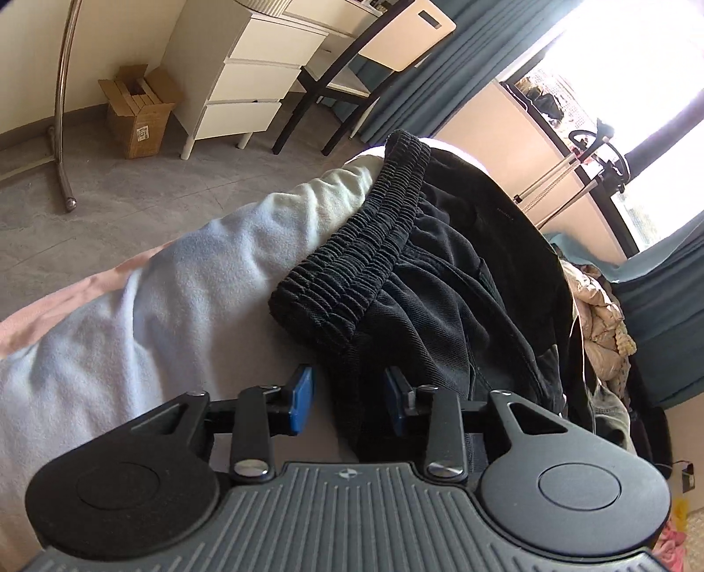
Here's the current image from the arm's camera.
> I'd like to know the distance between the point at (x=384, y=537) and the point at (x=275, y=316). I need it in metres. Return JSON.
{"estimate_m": 0.14}
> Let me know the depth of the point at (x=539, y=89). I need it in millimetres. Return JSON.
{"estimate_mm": 1451}
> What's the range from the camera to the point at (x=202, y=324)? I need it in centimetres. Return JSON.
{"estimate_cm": 16}
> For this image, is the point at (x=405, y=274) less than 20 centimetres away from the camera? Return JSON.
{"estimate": false}
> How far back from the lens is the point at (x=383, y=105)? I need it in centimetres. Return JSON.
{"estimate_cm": 170}
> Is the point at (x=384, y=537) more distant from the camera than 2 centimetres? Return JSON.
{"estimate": true}
